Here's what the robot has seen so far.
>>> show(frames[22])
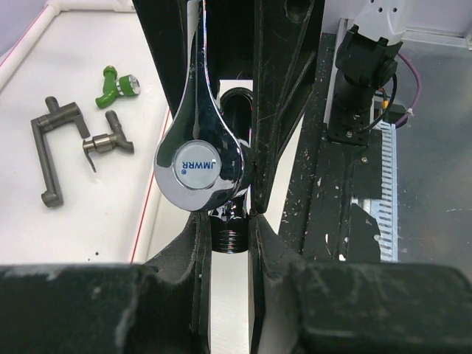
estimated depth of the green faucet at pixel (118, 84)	55 centimeters
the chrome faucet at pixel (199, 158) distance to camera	10 centimeters
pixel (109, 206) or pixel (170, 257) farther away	pixel (109, 206)
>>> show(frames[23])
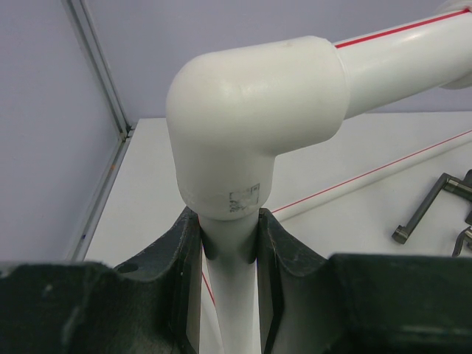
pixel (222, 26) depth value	57 centimeters
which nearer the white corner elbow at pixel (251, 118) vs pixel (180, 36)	the white corner elbow at pixel (251, 118)
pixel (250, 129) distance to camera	8 centimeters
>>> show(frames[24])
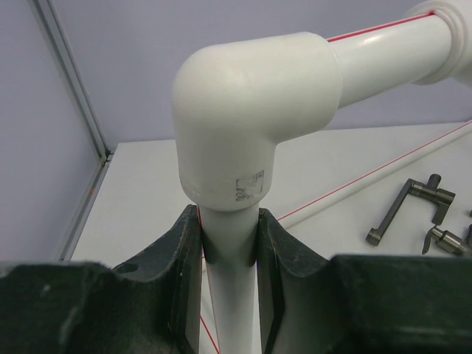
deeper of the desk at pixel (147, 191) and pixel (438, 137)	pixel (438, 137)
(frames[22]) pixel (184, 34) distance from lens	10 centimeters
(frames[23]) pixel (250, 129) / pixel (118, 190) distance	54 centimeters
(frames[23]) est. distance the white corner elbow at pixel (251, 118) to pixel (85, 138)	60 centimeters
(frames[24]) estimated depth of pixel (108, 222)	54 centimeters
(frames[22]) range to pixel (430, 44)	66 centimeters
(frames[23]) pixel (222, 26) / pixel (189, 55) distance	9 centimeters
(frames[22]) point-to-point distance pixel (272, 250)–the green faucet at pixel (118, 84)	56 centimeters
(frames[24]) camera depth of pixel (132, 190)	60 centimeters
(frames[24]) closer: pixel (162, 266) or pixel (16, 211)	pixel (162, 266)
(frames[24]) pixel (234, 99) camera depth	7 centimeters
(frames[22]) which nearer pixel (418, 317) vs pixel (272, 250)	pixel (418, 317)
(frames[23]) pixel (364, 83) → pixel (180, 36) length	57 centimeters
